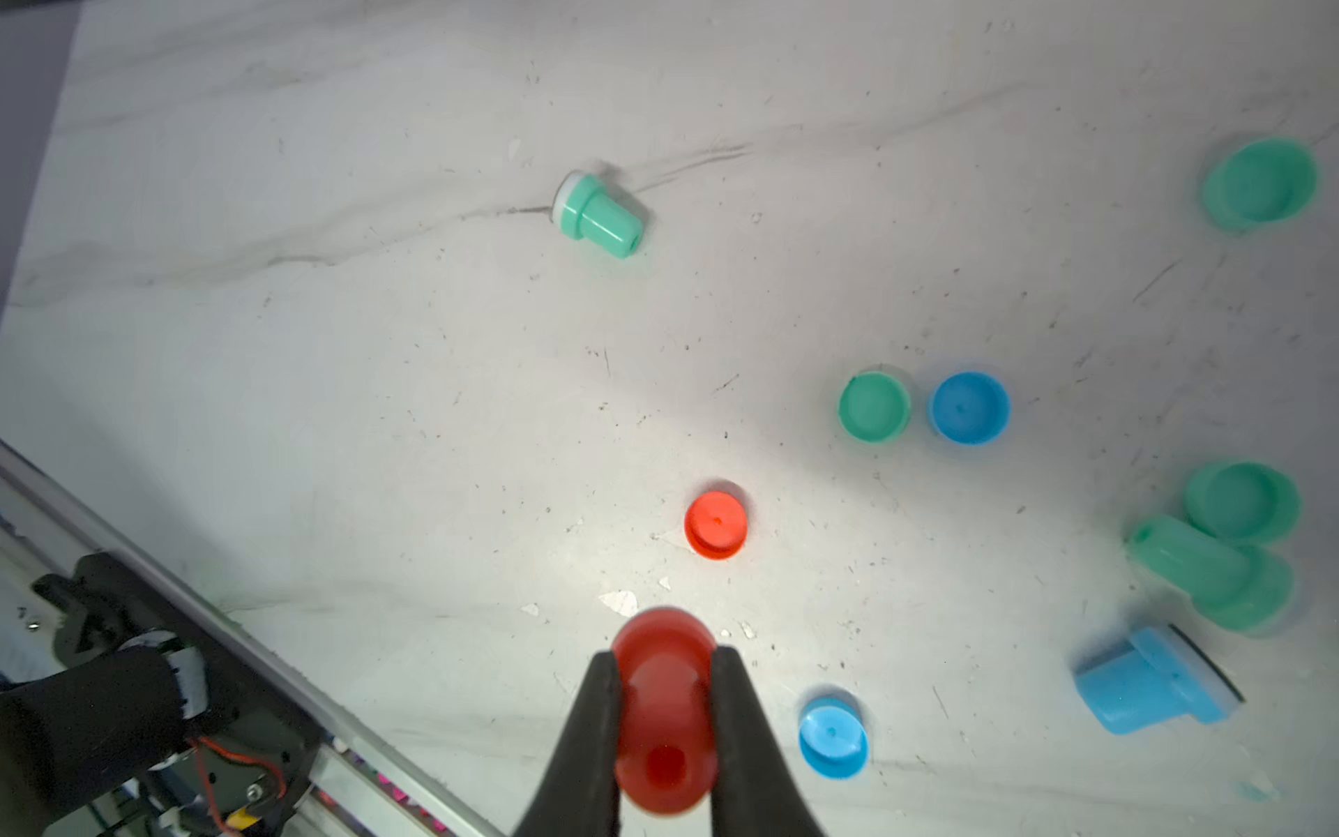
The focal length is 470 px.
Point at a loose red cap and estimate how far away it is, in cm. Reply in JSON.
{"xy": [715, 524], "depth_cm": 20.3}
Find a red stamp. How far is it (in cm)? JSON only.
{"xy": [662, 713], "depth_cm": 7.5}
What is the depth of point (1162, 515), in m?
0.160
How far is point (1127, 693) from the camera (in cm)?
15.6
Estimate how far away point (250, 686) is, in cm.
26.0
